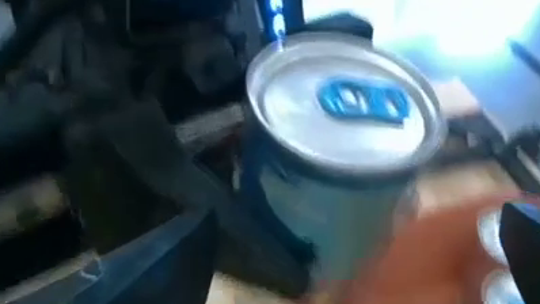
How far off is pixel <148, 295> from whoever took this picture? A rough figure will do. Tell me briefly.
Along the camera's viewing axis, pixel <148, 295> is 75 mm out.

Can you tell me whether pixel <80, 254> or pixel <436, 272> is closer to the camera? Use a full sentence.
Comparing pixel <80, 254> with pixel <436, 272>, the nearer to the camera is pixel <80, 254>.

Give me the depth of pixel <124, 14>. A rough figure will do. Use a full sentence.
From the look of it, pixel <124, 14> is 162 mm from the camera.

